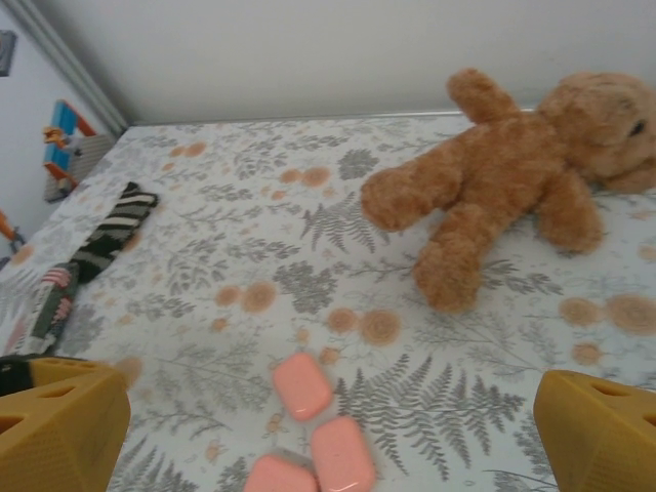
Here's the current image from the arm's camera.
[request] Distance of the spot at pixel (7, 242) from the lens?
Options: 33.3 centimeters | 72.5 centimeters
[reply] 72.5 centimeters
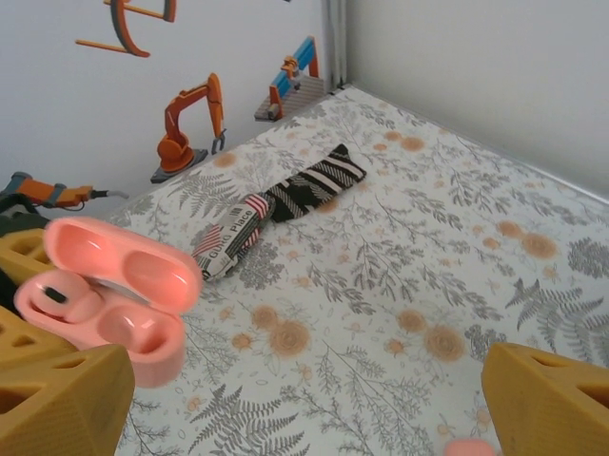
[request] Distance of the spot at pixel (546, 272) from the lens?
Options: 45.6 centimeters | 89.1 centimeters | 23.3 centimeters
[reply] 45.6 centimeters
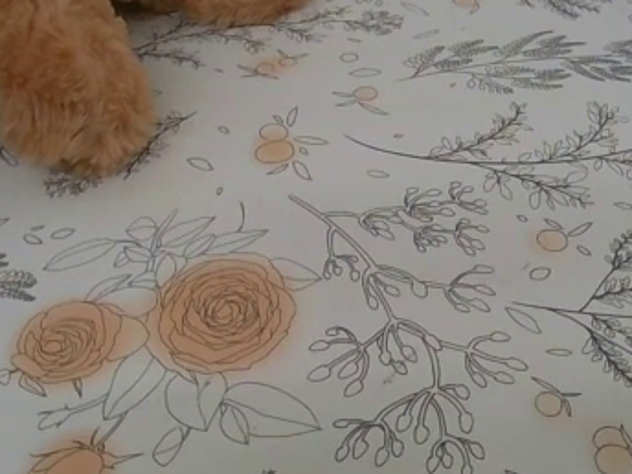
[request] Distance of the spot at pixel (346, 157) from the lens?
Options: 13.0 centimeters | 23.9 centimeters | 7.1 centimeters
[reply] 23.9 centimeters
